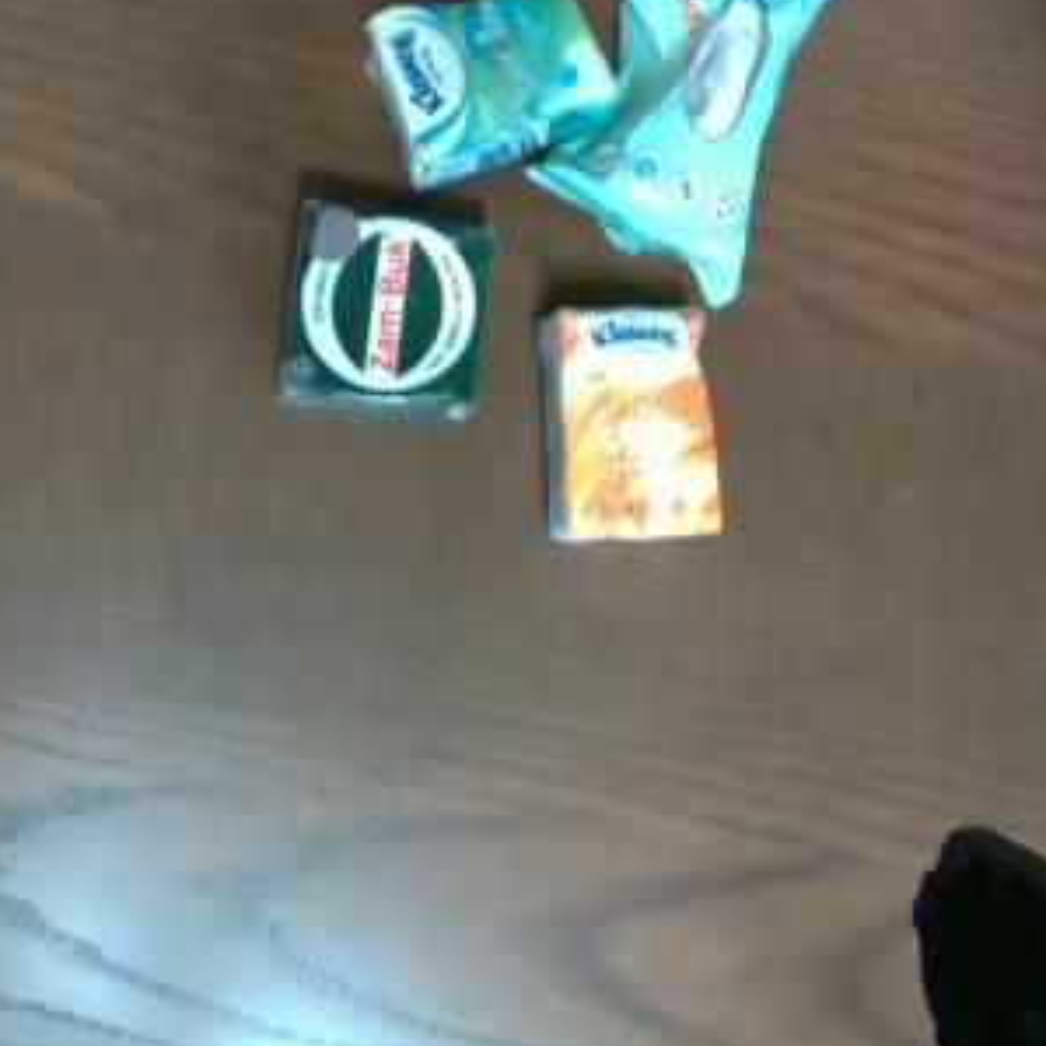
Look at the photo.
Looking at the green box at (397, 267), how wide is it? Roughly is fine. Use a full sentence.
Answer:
Measured across, the green box at (397, 267) comes to 60 millimeters.
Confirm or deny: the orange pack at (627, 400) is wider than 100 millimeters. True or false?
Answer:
False
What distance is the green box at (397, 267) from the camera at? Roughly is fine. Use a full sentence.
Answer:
Measured from the camera, the green box at (397, 267) is 362 millimeters away.
